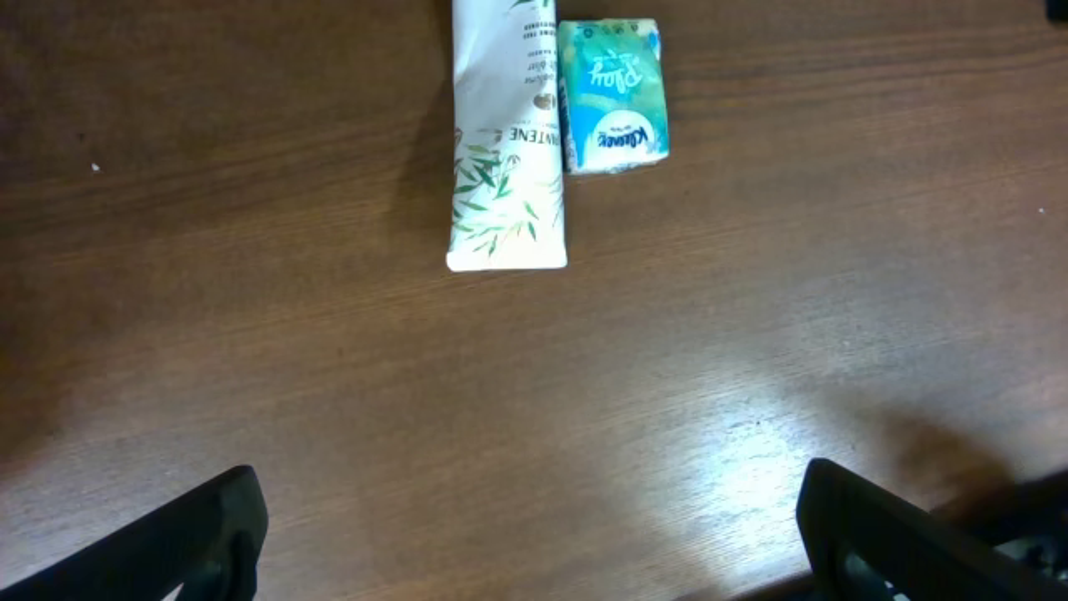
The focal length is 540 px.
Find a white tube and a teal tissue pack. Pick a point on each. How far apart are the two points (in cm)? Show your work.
White tube: at (506, 161), depth ≈ 26.2 cm
Teal tissue pack: at (613, 109), depth ≈ 28.2 cm
Gap across the image ≈ 6.4 cm
Depth gap = 28.2 - 26.2 = 2.0 cm
Distance = sqrt(gap across the image^2 + depth gap^2) = sqrt(6.4^2 + 2.0^2) = 6.7 cm
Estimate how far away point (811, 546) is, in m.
0.092
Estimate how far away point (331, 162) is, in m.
0.282
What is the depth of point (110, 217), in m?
0.263
